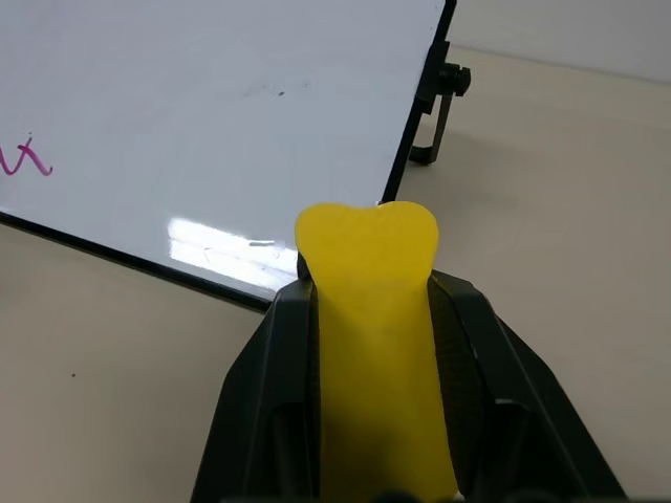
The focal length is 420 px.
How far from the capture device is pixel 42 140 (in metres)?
0.21

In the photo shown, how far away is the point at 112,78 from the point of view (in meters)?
0.21

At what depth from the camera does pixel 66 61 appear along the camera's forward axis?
0.22 metres

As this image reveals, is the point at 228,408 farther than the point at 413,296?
No

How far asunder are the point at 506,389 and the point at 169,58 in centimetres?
22.3

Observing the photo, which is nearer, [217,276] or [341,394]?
[341,394]

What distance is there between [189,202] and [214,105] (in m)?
0.05

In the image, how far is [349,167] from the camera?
187mm

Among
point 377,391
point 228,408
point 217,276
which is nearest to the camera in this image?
point 228,408

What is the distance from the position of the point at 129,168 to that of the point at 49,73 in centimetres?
7.9

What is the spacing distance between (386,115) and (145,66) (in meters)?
0.13

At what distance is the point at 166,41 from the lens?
216 millimetres

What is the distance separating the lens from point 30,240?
0.20m

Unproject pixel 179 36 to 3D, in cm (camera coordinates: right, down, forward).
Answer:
(-7.9, -11.3, 21.6)

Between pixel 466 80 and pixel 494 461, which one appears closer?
pixel 494 461

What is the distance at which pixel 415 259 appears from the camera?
0.10 metres

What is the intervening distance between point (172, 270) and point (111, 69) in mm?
118

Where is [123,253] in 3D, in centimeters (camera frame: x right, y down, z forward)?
(-9.5, 0.1, 18.9)

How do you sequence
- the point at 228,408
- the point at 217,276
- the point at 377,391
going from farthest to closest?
the point at 217,276 → the point at 377,391 → the point at 228,408

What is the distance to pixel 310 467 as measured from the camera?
0.07 m

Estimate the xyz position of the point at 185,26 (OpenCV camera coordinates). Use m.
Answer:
(-0.077, -0.119, 0.217)

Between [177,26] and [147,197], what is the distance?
0.10 m

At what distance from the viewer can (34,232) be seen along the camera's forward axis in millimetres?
199
